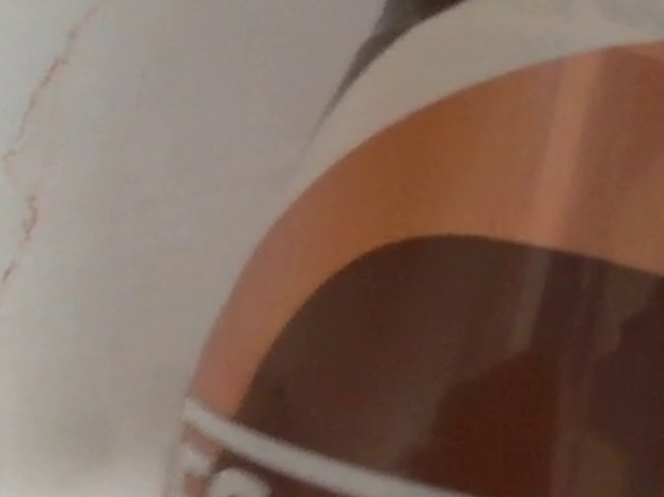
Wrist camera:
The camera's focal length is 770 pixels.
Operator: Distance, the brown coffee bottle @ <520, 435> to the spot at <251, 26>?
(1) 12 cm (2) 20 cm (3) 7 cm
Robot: 3
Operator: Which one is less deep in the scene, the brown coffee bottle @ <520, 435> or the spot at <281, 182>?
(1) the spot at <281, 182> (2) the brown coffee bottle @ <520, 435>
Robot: 2
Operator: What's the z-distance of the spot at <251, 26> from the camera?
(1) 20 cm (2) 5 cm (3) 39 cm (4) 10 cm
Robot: 4
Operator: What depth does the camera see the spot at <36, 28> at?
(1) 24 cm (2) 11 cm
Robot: 2
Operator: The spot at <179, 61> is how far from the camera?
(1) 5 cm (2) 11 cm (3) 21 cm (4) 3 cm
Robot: 2
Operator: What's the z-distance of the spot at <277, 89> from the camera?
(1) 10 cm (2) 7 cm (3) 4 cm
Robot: 1
